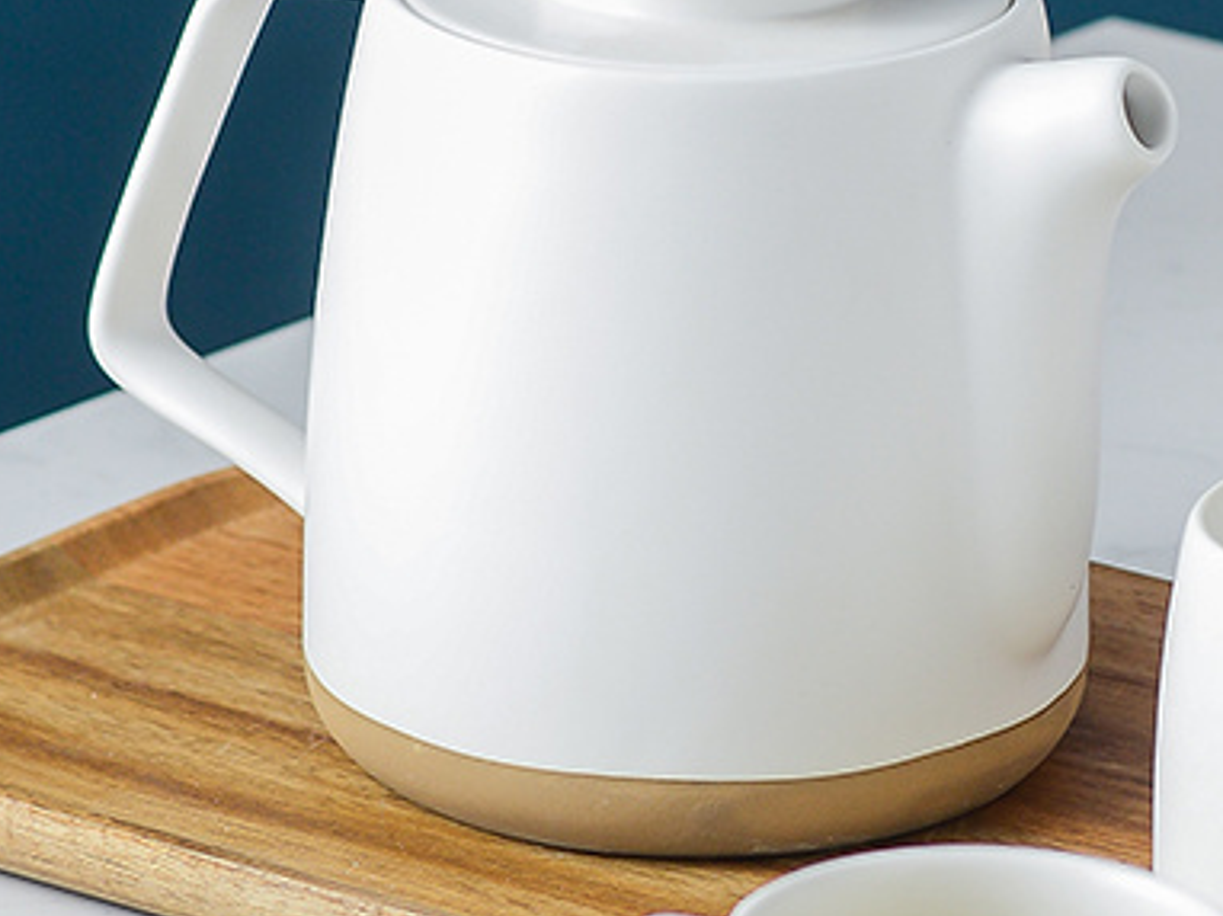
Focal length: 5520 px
**How much distance separates the camera from the white ceramic teapot at (677, 337)?**
Depth: 91.1 centimeters.

**Give the true size of the teapot's beige base at (693, 802) along its longest axis.**
Best guess, 12.2 centimeters.

